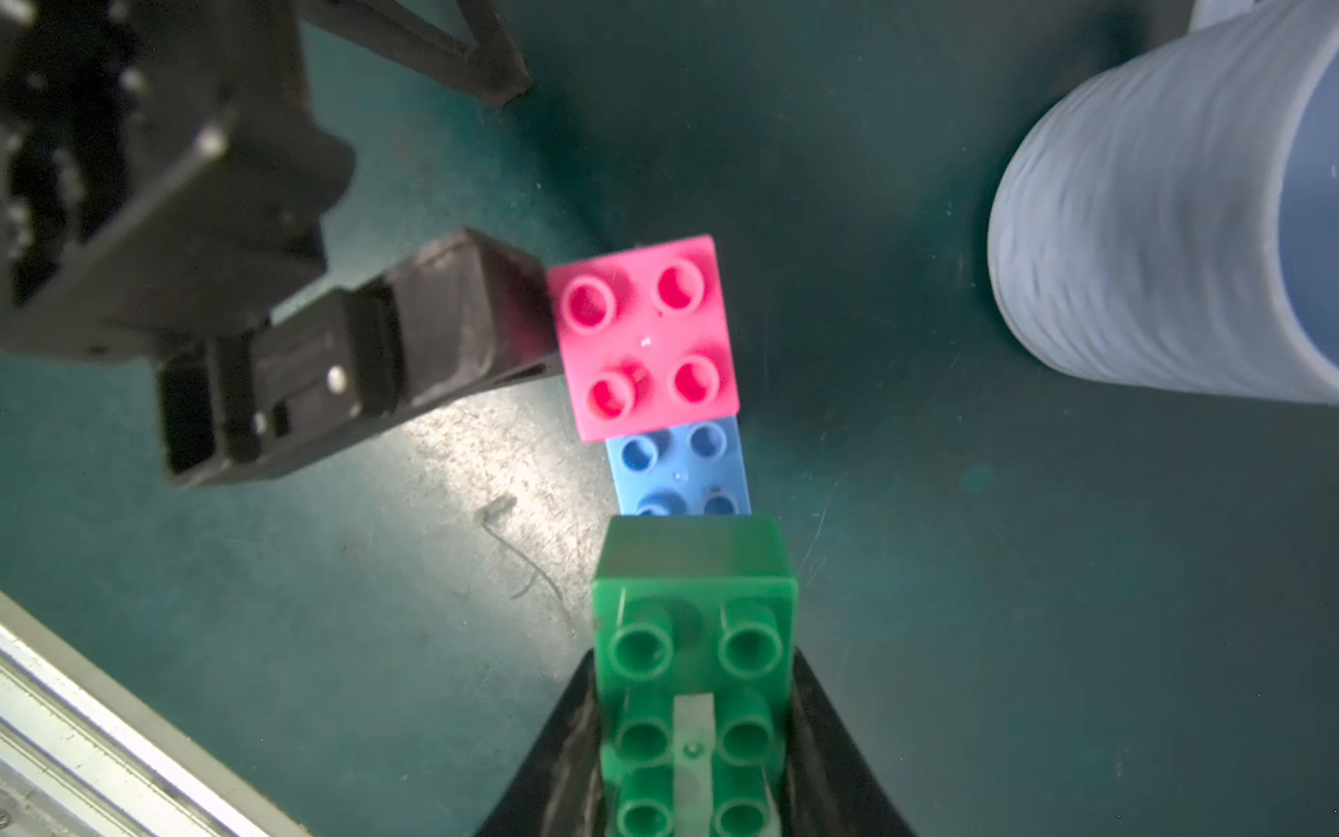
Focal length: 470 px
1. Which is nearer in depth, the pink brick at pixel (639,306) or the green brick at pixel (694,591)?
The green brick is closer.
2. In this image, is the pink brick at pixel (639,306) narrower than 50 mm? Yes or no?
yes
